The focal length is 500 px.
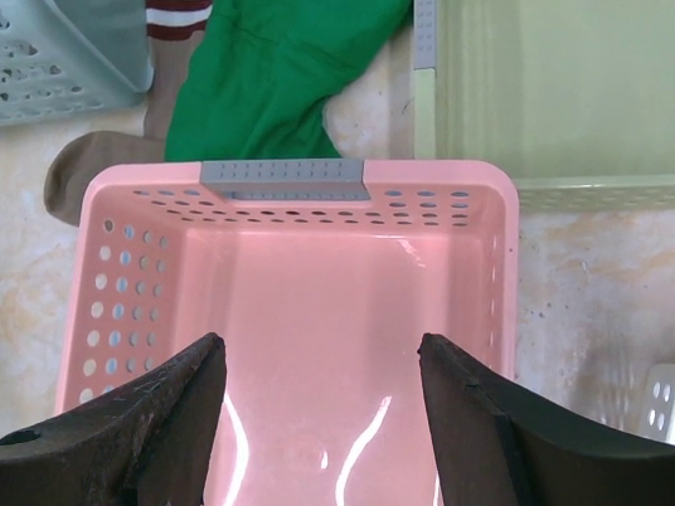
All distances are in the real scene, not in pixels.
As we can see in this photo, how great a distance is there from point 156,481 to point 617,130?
12.66 inches

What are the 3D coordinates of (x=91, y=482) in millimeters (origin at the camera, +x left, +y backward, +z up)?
(32, -63, -30)

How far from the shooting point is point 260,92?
1.139ft

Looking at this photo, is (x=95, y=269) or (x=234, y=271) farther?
(x=234, y=271)

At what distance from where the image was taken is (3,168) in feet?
1.380

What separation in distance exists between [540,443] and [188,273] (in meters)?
0.283

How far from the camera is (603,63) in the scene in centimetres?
31.3

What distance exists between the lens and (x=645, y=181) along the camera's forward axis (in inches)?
8.77

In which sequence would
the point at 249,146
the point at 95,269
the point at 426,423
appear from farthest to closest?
1. the point at 249,146
2. the point at 426,423
3. the point at 95,269

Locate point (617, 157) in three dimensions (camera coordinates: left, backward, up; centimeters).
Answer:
(-17.1, -30.2, 5.8)

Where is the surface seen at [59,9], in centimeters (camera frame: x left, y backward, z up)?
(15.7, -28.2, 13.7)

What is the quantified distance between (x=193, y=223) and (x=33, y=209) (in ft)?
0.623

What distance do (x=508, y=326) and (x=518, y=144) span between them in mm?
166

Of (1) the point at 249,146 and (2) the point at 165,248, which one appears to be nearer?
(2) the point at 165,248

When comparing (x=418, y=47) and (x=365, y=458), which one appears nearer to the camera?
(x=418, y=47)

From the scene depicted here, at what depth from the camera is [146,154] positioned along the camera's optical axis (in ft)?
1.239

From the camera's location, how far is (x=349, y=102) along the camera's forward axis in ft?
1.161

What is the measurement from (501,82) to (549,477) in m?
0.310

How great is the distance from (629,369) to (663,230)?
85 millimetres

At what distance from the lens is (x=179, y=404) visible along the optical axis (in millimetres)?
100

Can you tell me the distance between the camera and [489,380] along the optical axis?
10.2 centimetres

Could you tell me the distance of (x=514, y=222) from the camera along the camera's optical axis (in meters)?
0.198

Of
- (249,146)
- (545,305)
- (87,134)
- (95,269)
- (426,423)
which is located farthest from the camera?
(87,134)
